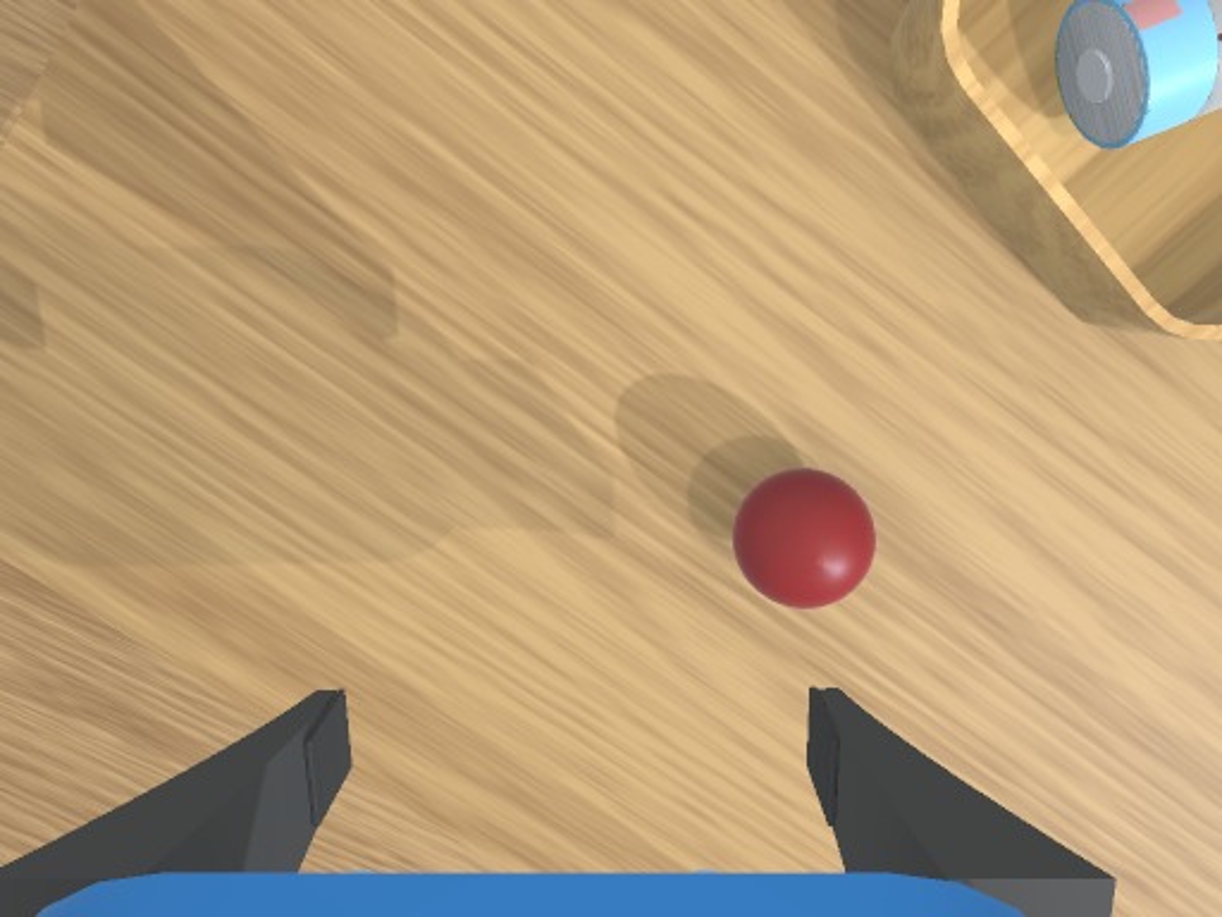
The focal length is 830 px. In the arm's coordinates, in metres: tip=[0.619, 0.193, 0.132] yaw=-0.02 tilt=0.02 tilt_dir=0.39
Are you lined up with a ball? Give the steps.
Ball: at (803, 538)
Where the gripper would land: (589, 574)
Gap right in the picture ≈ 0.051 m
Gap up in the picture ≈ 0.020 m
Picture right, in the arm's axes = (cos(yaw), sin(yaw)) = (cos(-0.02), sin(-0.02)) = (1.000, -0.020)
Picture up, in the arm's axes = (-sin(yaw), cos(yaw)) = (0.020, 1.000)
Move = gap right × picture right + gap up × picture up = 0.051 × (1.000, -0.020) + 0.020 × (0.020, 1.000) = (0.051, 0.019) m
Target = tip + move = (0.619, 0.193) + (0.051, 0.019) = (0.670, 0.212) m
Length of the move = √(0.051² + 0.019²) = 0.054 m
Lined up (within 0.02 m)? 0.054 ≥ 0.02, so no
